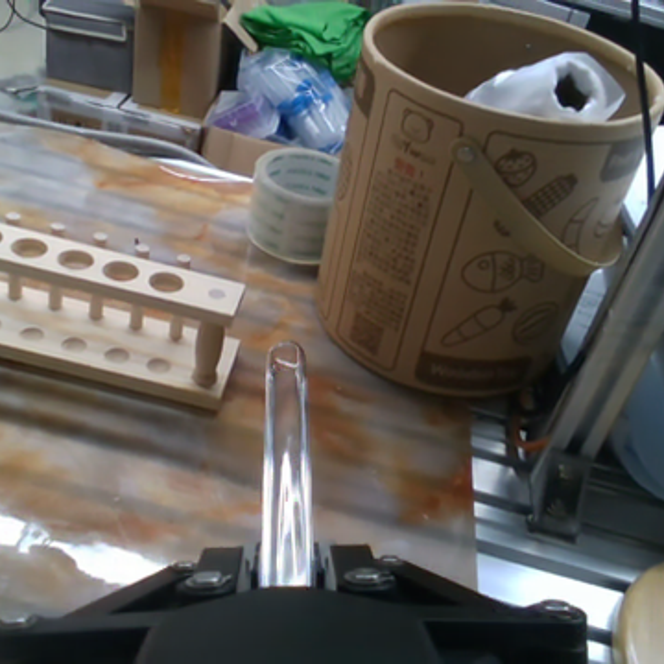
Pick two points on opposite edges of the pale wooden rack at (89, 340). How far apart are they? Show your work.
True span ≈ 9.2 cm
Edge pixels: (27, 362), (61, 226)
Apparent span = √((61 - 27)² + (362 - 226)²) = 140 px
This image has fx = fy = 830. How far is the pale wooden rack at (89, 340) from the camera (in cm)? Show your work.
Depth = focal length × true span / apparent span = 830 × 9.2 / 140 = 54.5 cm
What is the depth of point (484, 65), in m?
0.612
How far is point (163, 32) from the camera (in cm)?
196.2
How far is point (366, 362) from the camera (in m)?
0.615
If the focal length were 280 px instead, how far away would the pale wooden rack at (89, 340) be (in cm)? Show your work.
Depth = focal length × true span / apparent span = 280 × 9.2 / 140 = 18.4 cm
